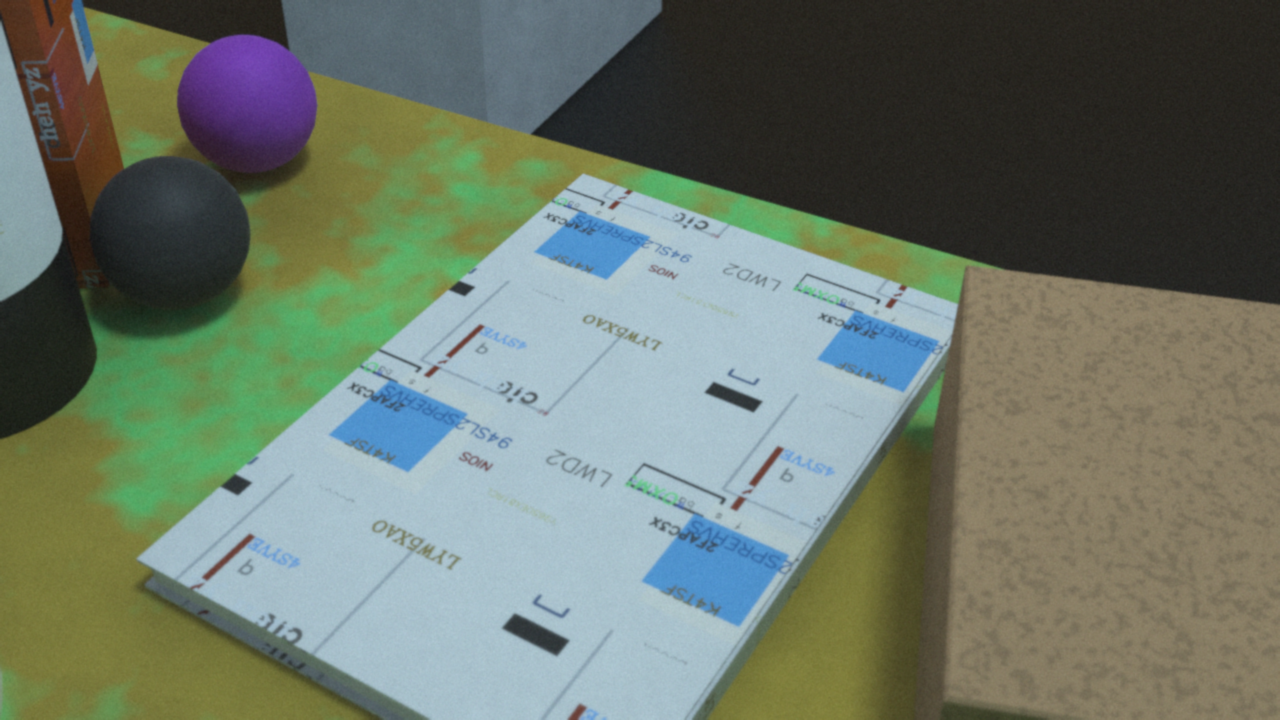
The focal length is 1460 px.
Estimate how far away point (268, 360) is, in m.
0.399
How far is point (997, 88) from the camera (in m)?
1.815
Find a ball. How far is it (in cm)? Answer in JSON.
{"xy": [247, 104], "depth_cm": 44.0}
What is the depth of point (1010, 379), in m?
0.316
